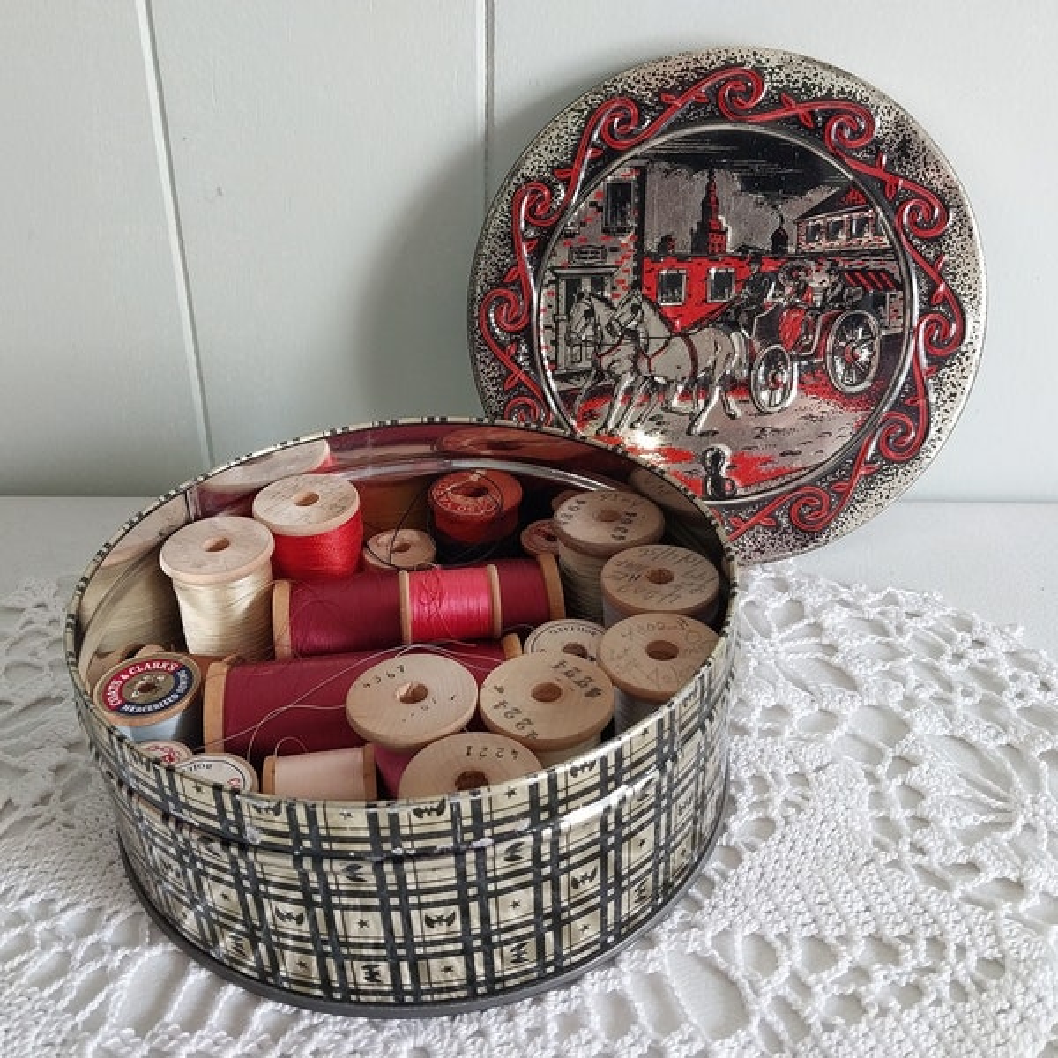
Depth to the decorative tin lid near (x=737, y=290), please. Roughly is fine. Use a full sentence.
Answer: The camera sees the decorative tin lid near (x=737, y=290) at a depth of 55 centimeters.
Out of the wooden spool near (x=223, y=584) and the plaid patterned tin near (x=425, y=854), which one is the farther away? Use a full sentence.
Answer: In terms of distance to the camera, between the wooden spool near (x=223, y=584) and the plaid patterned tin near (x=425, y=854) the larger belongs to the wooden spool.
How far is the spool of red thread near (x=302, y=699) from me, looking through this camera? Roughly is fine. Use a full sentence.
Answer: The depth of the spool of red thread near (x=302, y=699) is 49 centimeters.
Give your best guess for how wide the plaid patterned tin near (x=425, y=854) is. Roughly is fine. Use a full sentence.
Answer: Width-wise, the plaid patterned tin near (x=425, y=854) comes in at 15 centimeters.
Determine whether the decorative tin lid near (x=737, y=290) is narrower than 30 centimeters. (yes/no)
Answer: Yes.
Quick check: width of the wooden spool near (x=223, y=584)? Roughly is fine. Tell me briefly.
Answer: The wooden spool near (x=223, y=584) has a width of 3 centimeters.
